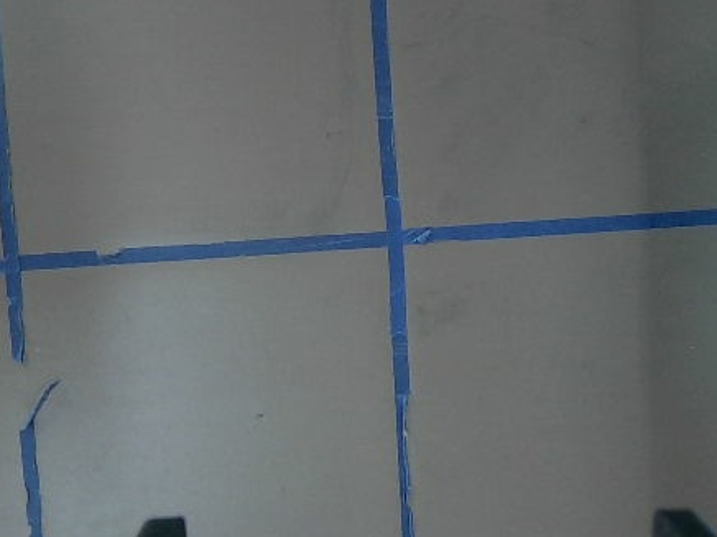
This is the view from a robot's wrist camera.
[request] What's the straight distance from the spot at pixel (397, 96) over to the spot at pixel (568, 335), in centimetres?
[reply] Close to 18.9 cm.
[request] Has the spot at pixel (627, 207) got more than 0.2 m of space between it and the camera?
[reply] yes
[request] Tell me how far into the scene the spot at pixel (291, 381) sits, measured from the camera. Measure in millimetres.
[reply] Somewhere near 496 mm.
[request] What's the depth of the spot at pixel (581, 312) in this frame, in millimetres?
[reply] Close to 490 mm.
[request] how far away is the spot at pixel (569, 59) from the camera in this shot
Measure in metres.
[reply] Around 0.474 m.
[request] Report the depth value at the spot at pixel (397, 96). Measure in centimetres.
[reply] The camera is 47.7 cm from the spot at pixel (397, 96).
